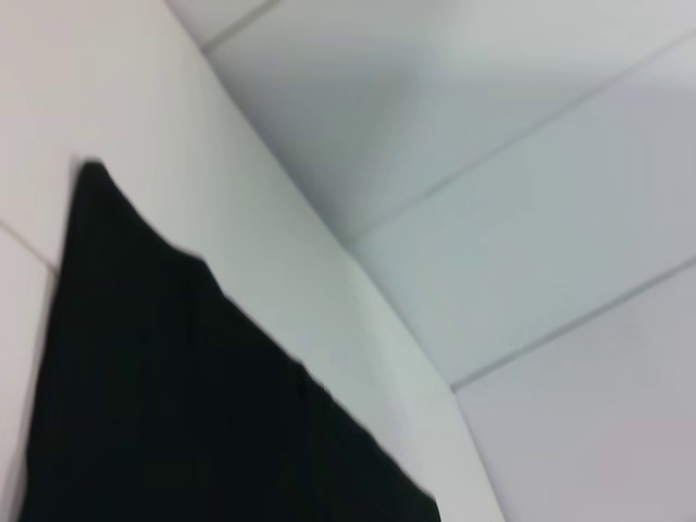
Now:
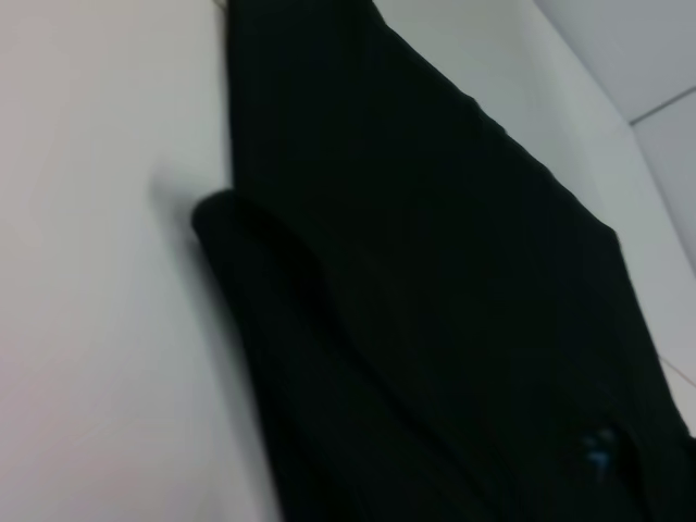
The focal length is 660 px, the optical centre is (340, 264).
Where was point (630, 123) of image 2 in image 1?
[451, 387]
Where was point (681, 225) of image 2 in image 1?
[497, 486]
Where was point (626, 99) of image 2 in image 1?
[445, 362]
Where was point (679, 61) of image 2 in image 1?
[486, 333]
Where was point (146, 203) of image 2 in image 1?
out of view
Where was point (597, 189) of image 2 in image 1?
[418, 448]
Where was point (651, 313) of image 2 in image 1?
out of view
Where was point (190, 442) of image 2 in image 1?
out of view
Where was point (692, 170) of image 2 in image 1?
[503, 432]
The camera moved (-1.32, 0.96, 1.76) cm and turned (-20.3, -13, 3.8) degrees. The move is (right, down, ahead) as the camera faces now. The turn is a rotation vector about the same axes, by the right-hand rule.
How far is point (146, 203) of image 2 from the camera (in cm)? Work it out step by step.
Same point in image 1: out of view, so can't triangulate
Estimated depth ≈ 22.3 cm
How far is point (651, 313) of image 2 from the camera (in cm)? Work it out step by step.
Same point in image 1: out of view, so can't triangulate
Estimated depth ≈ 68.9 cm
